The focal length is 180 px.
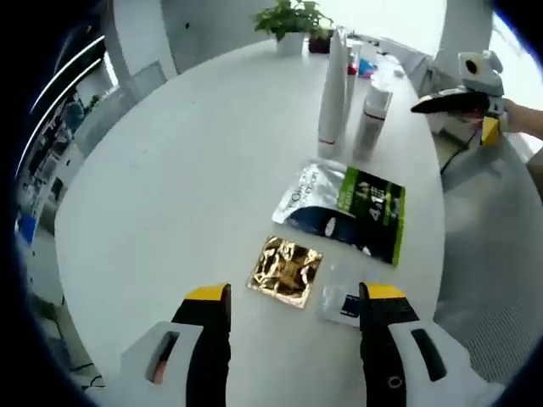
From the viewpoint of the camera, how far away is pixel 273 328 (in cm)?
15.1

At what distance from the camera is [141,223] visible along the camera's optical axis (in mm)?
211

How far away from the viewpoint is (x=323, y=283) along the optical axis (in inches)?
6.84

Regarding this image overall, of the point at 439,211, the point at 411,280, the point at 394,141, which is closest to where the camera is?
the point at 411,280

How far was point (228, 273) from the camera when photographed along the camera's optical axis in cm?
18.0

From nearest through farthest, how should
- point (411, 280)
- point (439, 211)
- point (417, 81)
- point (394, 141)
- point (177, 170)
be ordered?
point (411, 280)
point (439, 211)
point (177, 170)
point (394, 141)
point (417, 81)

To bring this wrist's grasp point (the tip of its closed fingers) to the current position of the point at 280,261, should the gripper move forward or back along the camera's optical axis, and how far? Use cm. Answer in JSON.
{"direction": "forward", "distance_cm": 6.2}

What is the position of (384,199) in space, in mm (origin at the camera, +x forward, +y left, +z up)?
(217, -128, 12)

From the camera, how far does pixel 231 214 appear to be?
8.49 inches

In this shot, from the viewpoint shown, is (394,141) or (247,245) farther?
(394,141)

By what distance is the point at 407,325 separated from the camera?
55 mm

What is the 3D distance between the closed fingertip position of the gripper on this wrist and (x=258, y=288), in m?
0.07

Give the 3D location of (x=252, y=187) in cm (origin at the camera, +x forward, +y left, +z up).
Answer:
(23.4, 4.9, 2.7)

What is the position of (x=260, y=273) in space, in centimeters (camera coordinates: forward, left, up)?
(18.1, 3.1, -6.9)

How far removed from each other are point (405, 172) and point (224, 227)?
0.28 meters

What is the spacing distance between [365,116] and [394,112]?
0.833ft

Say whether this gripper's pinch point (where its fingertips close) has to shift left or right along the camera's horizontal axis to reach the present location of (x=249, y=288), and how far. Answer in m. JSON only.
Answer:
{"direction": "left", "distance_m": 0.040}

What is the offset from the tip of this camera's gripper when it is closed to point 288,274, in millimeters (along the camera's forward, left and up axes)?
(55, -2, -18)

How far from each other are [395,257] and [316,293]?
104 mm

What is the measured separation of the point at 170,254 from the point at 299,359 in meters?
0.20

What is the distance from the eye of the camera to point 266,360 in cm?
13.3

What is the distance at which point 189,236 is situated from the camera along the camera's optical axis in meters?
0.20

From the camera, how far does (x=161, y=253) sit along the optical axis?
0.623 feet

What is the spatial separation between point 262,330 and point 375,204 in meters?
0.20

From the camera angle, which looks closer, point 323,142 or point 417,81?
point 323,142

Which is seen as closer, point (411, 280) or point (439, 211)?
point (411, 280)

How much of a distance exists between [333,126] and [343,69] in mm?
80
